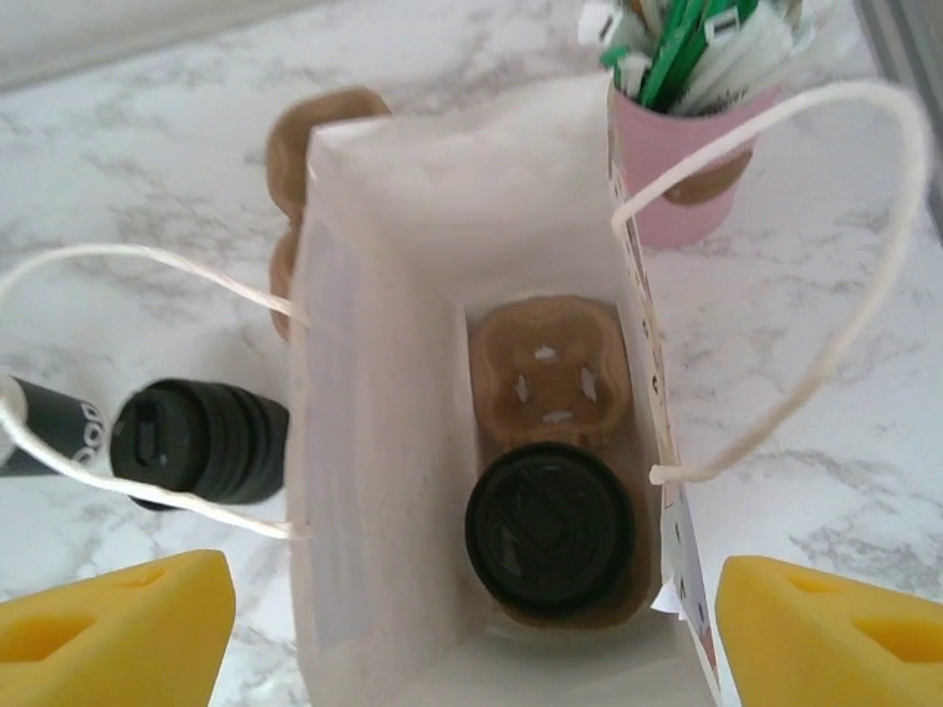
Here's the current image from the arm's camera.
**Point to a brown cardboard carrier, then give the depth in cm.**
<547, 379>, 44.0 cm

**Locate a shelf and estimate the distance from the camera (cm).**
No shelf in view.

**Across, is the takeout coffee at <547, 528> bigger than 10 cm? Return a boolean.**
False

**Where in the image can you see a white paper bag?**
<376, 367>

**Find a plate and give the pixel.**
Plate not found.

